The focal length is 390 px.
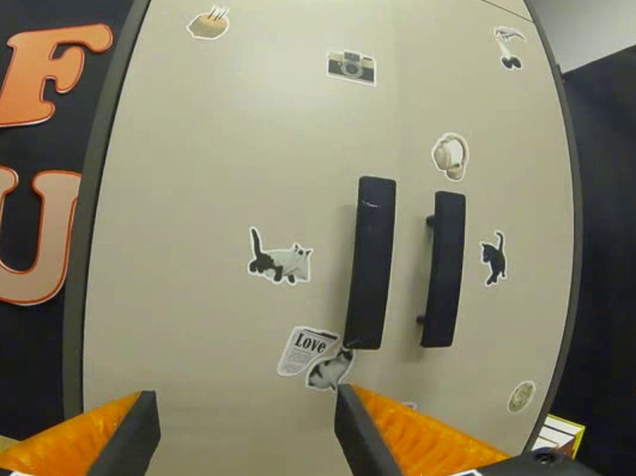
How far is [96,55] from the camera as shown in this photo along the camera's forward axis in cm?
76.4

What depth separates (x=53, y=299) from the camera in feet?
2.238

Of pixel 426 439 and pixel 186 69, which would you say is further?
pixel 186 69

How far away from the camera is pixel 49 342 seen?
0.677 metres

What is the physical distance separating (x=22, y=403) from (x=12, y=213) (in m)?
0.539

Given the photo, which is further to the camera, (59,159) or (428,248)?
(59,159)

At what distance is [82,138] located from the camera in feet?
2.397

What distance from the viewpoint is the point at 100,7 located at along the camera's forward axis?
2.545ft

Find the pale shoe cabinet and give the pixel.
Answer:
(224, 287)

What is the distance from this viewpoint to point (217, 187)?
0.996 ft

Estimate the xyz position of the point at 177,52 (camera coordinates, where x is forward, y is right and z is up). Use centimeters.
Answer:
(31.3, -12.8, 20.6)

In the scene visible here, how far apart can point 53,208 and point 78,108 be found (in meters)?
0.289

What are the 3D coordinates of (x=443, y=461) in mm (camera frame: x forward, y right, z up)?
(91, 41, -74)

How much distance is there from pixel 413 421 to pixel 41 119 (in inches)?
38.21

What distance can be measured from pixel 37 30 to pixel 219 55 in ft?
2.897

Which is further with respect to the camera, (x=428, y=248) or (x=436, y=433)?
(x=428, y=248)

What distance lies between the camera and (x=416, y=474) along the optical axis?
8.6cm

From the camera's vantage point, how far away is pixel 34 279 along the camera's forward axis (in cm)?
66.5
